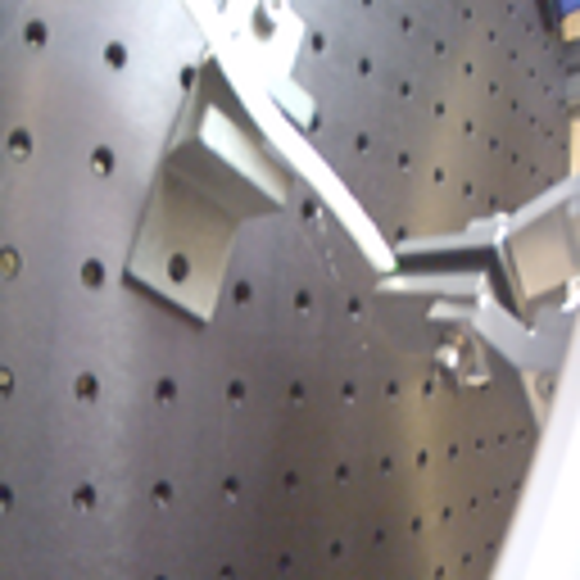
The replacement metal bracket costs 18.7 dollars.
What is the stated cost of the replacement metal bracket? 18.7 dollars
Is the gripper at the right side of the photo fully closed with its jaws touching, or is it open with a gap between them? The gripper is open, with a gap visible between its jaws.
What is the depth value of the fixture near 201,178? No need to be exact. around 14 cm
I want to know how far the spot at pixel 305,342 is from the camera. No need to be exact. around 17 cm
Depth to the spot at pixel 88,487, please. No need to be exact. around 14 cm
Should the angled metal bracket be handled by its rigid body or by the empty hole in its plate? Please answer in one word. Body
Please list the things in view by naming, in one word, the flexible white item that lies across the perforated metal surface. Cable
